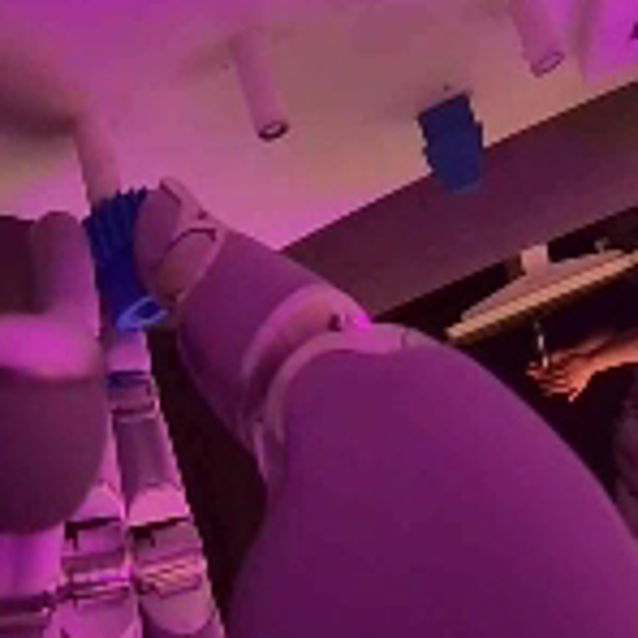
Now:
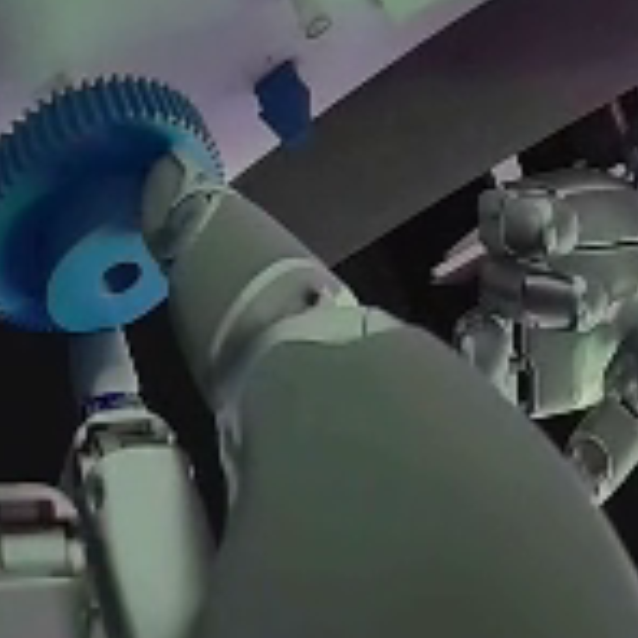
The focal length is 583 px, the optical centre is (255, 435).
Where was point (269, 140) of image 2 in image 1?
[407, 179]
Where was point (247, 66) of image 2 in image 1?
[420, 91]
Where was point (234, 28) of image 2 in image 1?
[434, 43]
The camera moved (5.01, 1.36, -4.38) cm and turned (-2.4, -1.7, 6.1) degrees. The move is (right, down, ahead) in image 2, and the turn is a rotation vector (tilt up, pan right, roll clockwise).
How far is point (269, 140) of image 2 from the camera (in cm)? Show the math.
In image 1: (407, 179)
Lens distortion: too large to triangulate
Depth by eye ≈ 27.6 cm
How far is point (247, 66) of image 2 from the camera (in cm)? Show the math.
In image 1: (420, 91)
Lens distortion: too large to triangulate
Depth by eye ≈ 20.4 cm
